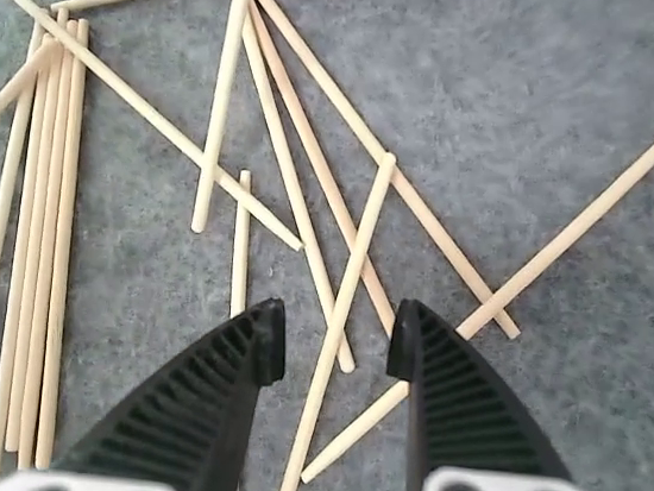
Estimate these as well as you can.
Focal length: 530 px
Behind the surface at column 611, row 162, at a greater camera distance, sits the surface at column 161, row 77, by 3.3 cm.
Behind the surface at column 427, row 364, at a greater camera distance, sits the crossing stick at column 364, row 243, by 9.4 cm.
The real-world distance between the crossing stick at column 364, row 243 and the surface at column 611, row 162 is approximately 10.0 cm.
From the lens, the surface at column 38, row 109 is about 23.8 cm away.
The distance from the camera to the surface at column 338, row 288 is 20.9 cm.
Measured point to point, the surface at column 427, row 364 and the surface at column 38, row 109 are 21.5 cm apart.
Measured point to point, the surface at column 244, row 136 and the surface at column 320, row 46 are 5.2 cm apart.
